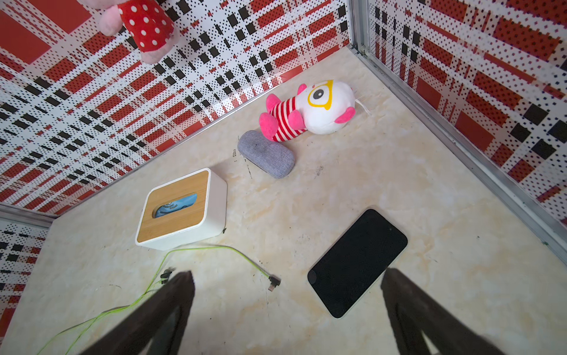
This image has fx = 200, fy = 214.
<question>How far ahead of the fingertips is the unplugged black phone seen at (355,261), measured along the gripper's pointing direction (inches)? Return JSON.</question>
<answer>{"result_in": 5.7}</answer>
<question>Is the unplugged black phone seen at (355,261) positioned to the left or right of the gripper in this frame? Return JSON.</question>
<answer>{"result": "right"}</answer>
